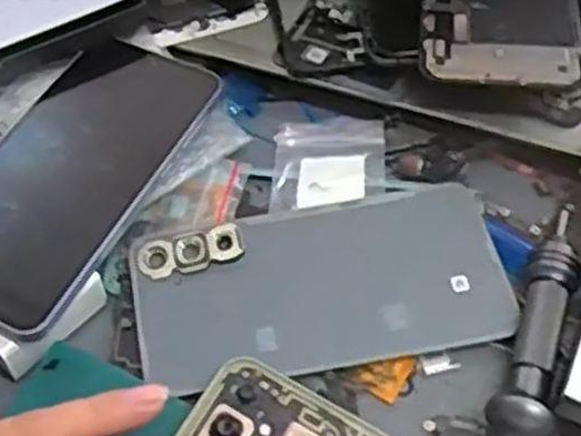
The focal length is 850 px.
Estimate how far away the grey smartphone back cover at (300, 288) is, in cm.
35.8
